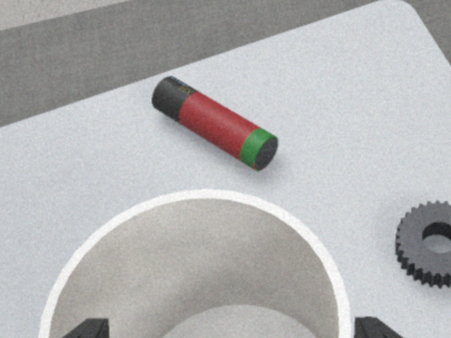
In a straight line, how far is the battery from the fingertips? Measure in centimeters. Digits only. Answer: 16.9
In a straight line, how far is the mug from the fingertips? Measure in centimeters. Digits only. Answer: 12.2
In a straight line, how far is the gear from the fingertips? Measure in centimeters. Digits only. Answer: 15.1
In a straight line, how far is the spot at pixel x=45, y=167 from the fingertips? Measure in centimeters. Digits only. Answer: 20.7
